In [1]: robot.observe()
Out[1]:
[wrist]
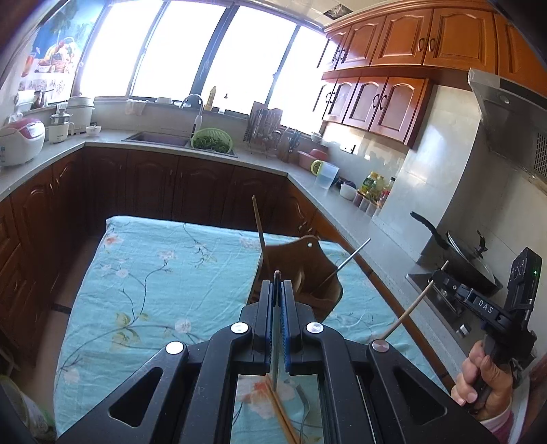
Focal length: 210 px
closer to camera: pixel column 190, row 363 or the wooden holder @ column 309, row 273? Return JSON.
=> {"value": "pixel column 190, row 363"}
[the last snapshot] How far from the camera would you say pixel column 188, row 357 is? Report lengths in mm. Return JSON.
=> {"value_mm": 65}
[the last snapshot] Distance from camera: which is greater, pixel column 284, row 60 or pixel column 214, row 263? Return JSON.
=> {"value": "pixel column 284, row 60"}
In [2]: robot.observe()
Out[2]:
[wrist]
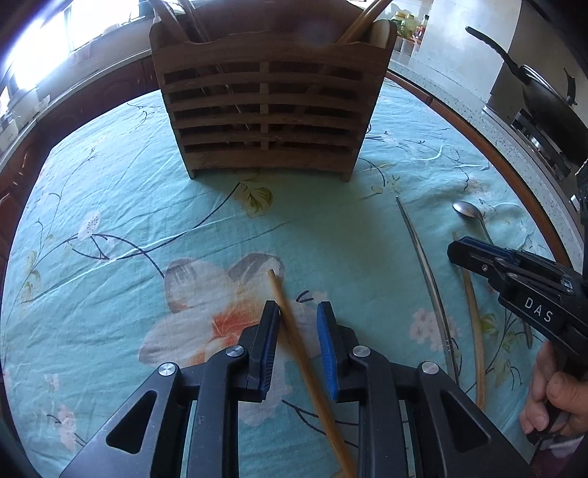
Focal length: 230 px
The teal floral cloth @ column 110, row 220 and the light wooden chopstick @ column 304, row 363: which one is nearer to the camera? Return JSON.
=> {"value": "light wooden chopstick"}
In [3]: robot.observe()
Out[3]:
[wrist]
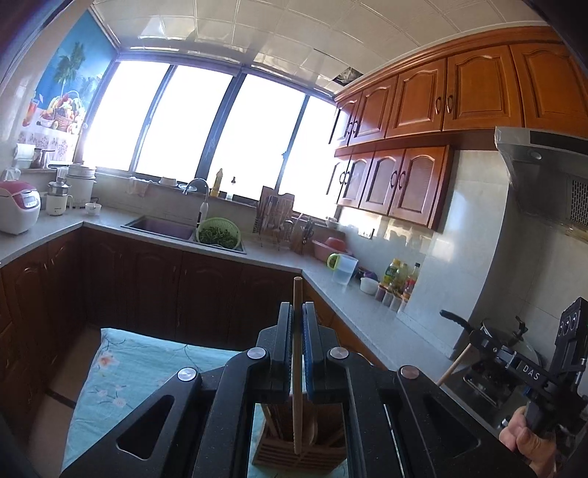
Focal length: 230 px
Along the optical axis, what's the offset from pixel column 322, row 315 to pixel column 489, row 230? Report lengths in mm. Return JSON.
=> {"value_mm": -526}
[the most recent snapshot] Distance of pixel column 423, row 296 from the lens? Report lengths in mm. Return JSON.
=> {"value_mm": 965}
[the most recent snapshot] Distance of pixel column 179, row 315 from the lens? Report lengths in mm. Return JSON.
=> {"value_mm": 1142}
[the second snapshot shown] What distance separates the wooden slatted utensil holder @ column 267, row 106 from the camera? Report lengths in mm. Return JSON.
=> {"value_mm": 135}
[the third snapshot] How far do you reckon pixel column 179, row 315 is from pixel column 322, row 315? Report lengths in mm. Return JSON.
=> {"value_mm": 797}
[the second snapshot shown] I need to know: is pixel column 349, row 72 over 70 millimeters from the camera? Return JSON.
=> {"value": true}
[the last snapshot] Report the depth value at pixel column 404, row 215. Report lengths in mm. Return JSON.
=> {"value_mm": 1140}
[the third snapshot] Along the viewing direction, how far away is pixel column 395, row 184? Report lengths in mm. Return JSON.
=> {"value_mm": 1252}
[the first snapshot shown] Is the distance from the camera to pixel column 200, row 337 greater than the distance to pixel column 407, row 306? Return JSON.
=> {"value": false}
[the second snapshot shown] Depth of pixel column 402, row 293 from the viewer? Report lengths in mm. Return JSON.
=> {"value_mm": 148}
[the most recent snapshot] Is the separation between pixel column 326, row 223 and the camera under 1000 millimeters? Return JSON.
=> {"value": false}
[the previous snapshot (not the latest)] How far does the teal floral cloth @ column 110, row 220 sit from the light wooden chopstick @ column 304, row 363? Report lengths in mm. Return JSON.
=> {"value_mm": 199}
